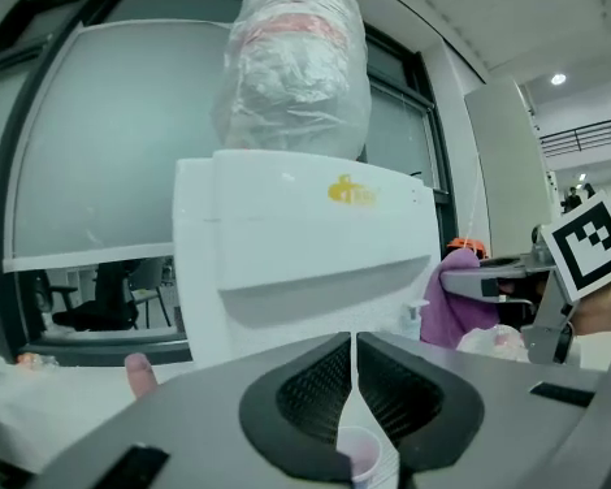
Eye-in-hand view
nearest pick (the point at (524, 263), the point at (265, 64)): the point at (524, 263)
nearest pick (the point at (429, 311), the point at (238, 191)): the point at (238, 191)
nearest pick (the point at (395, 96), the point at (196, 180)): the point at (196, 180)
measured depth of the point at (247, 216): 141 mm
